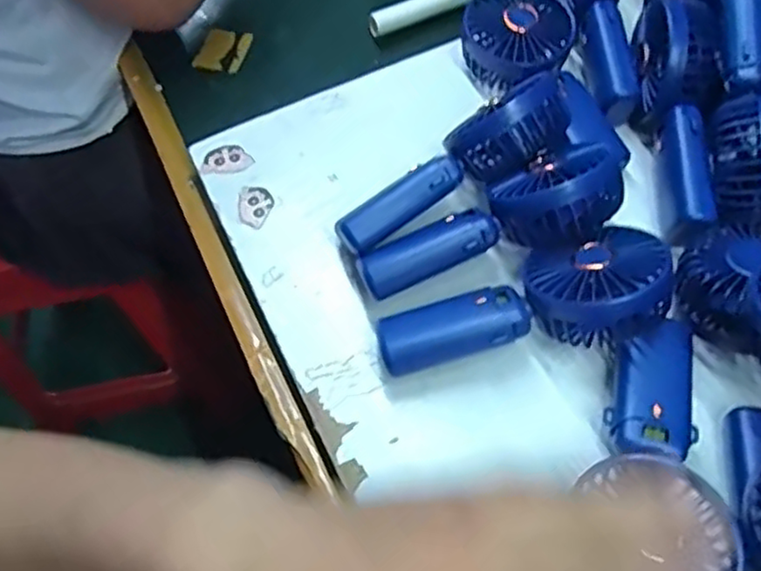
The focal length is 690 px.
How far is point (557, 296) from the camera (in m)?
0.400
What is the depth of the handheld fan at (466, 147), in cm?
47.6
